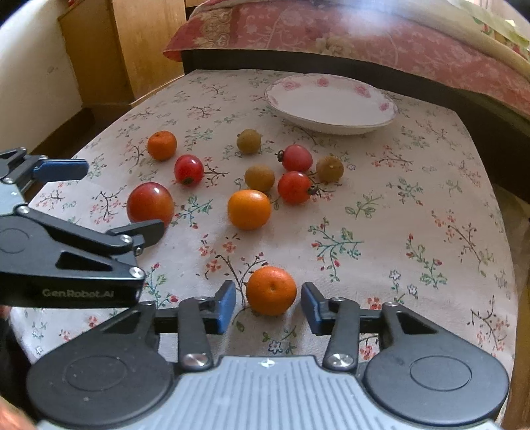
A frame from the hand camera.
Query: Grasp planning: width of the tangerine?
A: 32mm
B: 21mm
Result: A
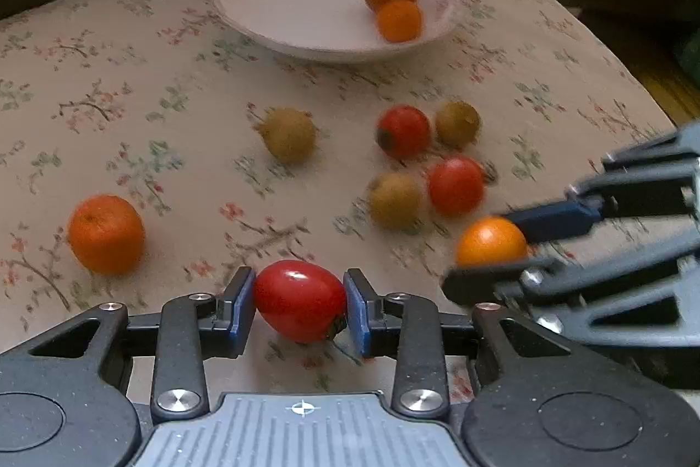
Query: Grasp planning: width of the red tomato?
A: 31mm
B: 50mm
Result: A
